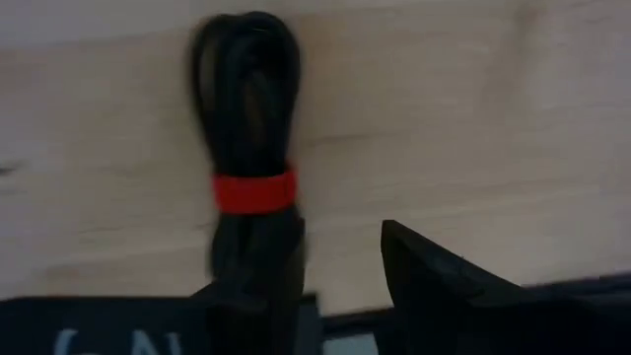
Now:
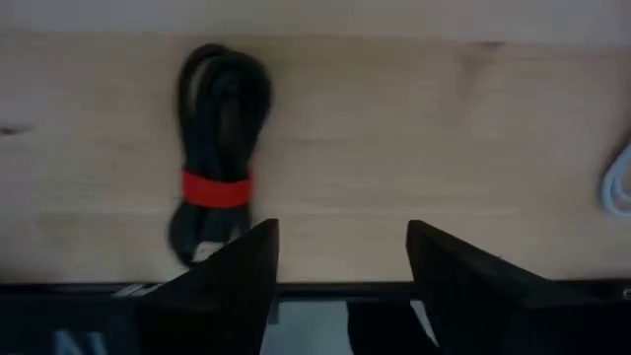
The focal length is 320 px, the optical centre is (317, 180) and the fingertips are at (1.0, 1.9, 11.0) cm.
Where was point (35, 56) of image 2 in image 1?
[30, 77]
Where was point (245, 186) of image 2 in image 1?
[287, 185]
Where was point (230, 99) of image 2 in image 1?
[251, 74]
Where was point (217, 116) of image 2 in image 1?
[239, 100]
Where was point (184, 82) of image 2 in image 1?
[196, 63]
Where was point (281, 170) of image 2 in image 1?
[320, 176]
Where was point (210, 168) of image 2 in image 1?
[245, 166]
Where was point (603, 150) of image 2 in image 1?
out of view
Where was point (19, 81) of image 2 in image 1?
[13, 109]
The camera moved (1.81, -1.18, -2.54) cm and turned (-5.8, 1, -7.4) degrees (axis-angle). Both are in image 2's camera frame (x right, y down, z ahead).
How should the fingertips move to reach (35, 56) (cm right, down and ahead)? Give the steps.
Match in image 1: (30, 77)
Lens distortion: small
Without the rotation = (30, 77) rotated by (5.8, -1, 7.4) degrees = (25, -2)
Parallax in y = -2 - 56 = -58 px
Pixels from centre = -2 - 180 = -182 px
Depth = (focal length · move down - pixels from centre · move ahead) / parallax = (320 · (-1.18) - (-182) · (-2.54)) / (-58) = (-377.6 - 462.28) / (-58) = -839.88 / (-58) = 14.5 cm
Right of the camera ≈ -13.0 cm
Down from the camera ≈ -5.7 cm
From the fingertips = (right, down, depth) - fingertips = (-13.0, -5.7, 14.5) - (1.0, 1.9, 11.0) = (-14.0, -7.6, 3.5) cm
If I closed now, would that point be between the fingertips? no
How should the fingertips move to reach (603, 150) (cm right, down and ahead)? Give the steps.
Match in image 1: out of view, so can't triangulate
Estimated depth ≈ 17.6 cm
Right of the camera ≈ 16.0 cm
Down from the camera ≈ -1.7 cm
From the fingertips = (right, down, depth) - fingertips = (16.0, -1.7, 17.6) - (1.0, 1.9, 11.0) = (15.0, -3.6, 6.6) cm
If I closed now, would that point be between the fingertips? no
